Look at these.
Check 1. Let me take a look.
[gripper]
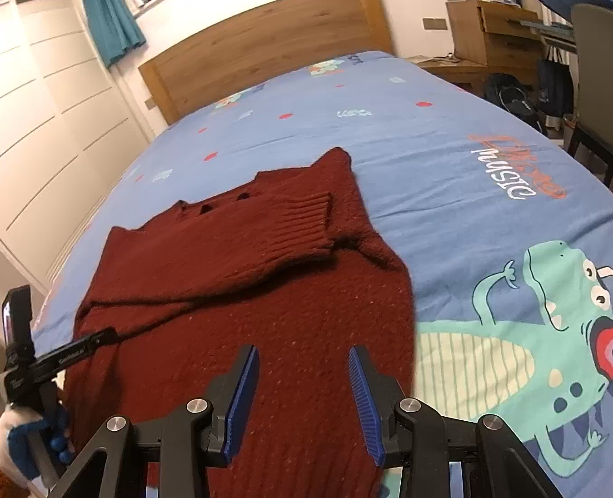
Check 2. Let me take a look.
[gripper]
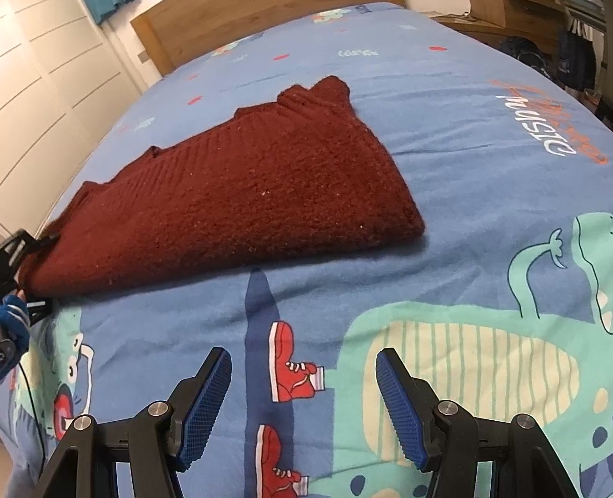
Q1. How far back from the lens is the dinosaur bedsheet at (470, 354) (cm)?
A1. 12.2 centimeters

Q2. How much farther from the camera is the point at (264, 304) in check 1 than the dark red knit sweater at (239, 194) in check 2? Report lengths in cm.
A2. 6.2 centimeters

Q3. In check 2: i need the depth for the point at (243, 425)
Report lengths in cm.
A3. 13.5 centimeters

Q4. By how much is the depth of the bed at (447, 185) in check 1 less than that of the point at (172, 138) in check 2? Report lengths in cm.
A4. 10.1 centimeters

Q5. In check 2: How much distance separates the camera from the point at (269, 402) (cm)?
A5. 14.0 centimeters

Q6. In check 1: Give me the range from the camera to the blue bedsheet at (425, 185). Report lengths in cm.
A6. 34.0 centimeters

